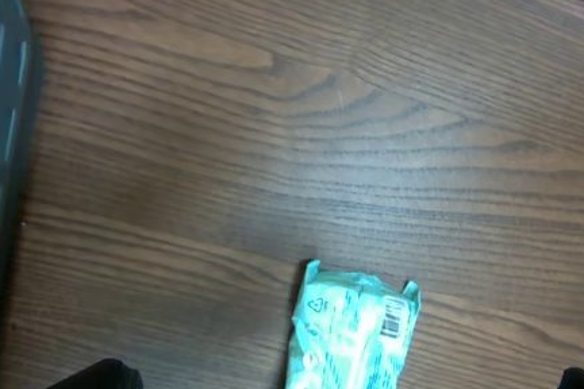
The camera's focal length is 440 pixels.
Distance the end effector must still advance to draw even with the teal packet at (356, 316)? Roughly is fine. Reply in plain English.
Measured along the approach axis, the fingertips are short of the teal packet at (356, 316) by 15 cm.
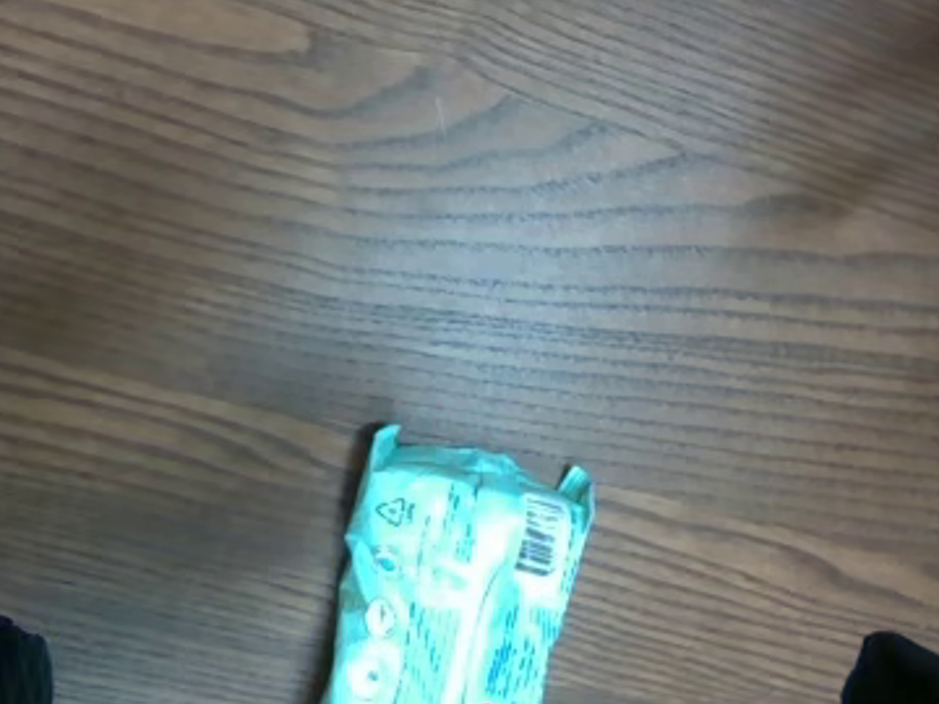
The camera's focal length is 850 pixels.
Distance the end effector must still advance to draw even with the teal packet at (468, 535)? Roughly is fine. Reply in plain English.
Measured along the approach axis, the fingertips are short of the teal packet at (468, 535) by 15 cm.
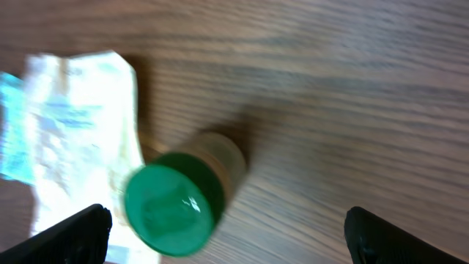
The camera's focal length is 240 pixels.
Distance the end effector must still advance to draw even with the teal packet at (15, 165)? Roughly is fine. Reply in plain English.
Measured along the approach axis, the fingertips are short of the teal packet at (15, 165) by 16 cm.
